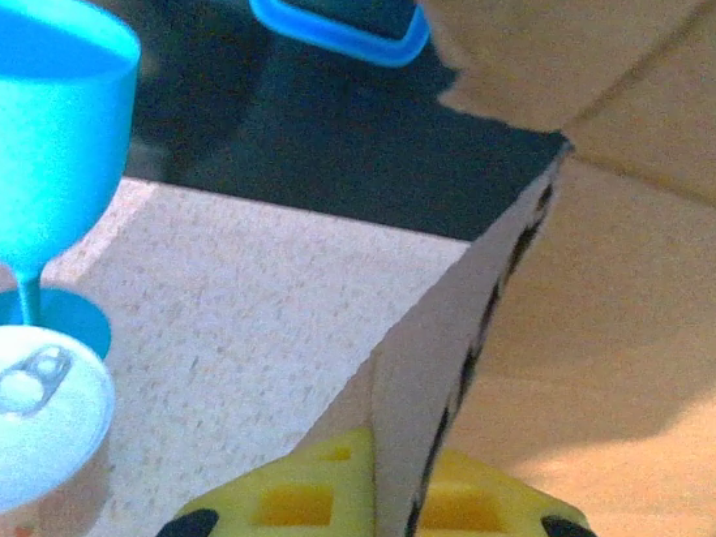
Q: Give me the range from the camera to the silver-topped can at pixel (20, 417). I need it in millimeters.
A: 181
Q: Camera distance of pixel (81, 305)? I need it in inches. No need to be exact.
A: 12
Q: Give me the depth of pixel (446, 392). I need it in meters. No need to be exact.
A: 0.06
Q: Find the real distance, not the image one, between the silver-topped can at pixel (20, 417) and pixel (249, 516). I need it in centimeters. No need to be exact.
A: 16
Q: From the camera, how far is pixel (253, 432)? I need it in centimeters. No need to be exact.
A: 28
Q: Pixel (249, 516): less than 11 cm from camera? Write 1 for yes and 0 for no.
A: 1
